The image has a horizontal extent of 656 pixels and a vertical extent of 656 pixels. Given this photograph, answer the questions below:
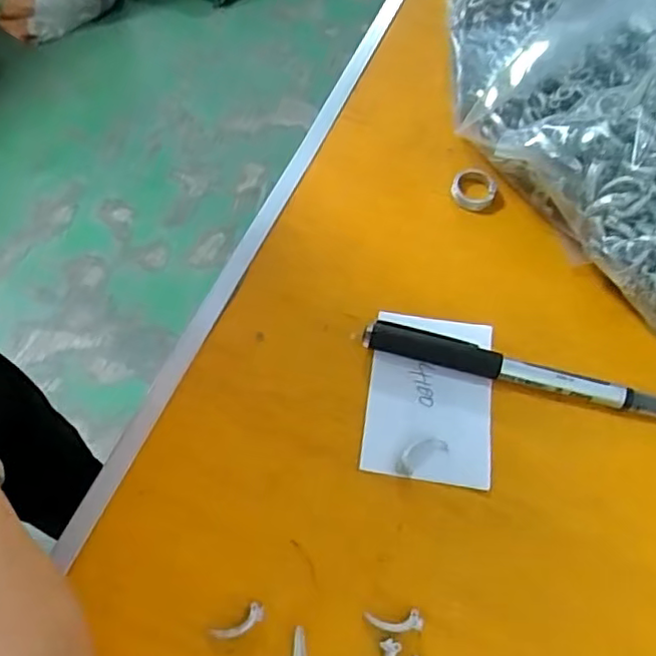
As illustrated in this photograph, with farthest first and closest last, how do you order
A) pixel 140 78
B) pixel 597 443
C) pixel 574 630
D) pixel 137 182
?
1. pixel 140 78
2. pixel 137 182
3. pixel 597 443
4. pixel 574 630

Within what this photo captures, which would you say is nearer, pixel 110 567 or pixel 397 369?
pixel 110 567

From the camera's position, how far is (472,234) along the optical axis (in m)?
0.311

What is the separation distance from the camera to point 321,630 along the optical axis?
236 mm

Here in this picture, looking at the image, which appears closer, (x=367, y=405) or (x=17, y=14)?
(x=367, y=405)

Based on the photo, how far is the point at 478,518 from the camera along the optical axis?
0.831 feet

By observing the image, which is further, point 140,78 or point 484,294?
point 140,78

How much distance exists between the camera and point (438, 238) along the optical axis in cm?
30.9

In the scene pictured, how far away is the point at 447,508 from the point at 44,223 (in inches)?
43.99

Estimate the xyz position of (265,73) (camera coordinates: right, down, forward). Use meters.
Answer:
(-0.133, -0.538, 1.374)

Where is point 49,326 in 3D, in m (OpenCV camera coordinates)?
(-0.456, -0.002, 1.064)

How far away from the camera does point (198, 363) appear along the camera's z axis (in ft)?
0.925

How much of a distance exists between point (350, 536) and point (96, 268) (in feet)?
3.262

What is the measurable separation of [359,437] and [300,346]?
48 mm

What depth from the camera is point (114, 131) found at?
4.549 ft

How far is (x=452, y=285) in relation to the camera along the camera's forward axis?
0.297 meters

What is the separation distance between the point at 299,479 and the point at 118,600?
7.9cm

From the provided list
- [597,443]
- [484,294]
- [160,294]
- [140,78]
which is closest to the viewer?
[597,443]

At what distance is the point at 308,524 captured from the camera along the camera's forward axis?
0.253m

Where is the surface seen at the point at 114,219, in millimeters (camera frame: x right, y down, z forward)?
(-392, -200, 1194)

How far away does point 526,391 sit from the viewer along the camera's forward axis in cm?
27.3

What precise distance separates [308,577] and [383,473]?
0.160 ft

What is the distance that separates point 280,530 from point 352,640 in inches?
1.86
